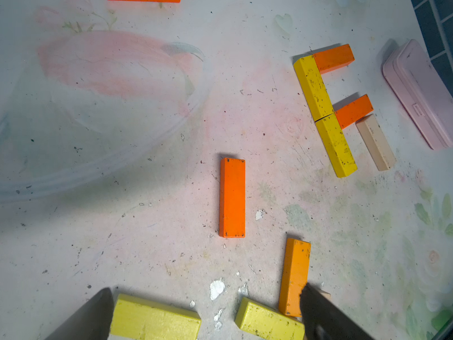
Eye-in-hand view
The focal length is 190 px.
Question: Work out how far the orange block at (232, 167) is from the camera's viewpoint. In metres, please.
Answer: 0.229

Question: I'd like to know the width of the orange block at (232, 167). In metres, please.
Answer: 0.031

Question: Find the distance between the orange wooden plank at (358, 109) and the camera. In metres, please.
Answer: 0.307

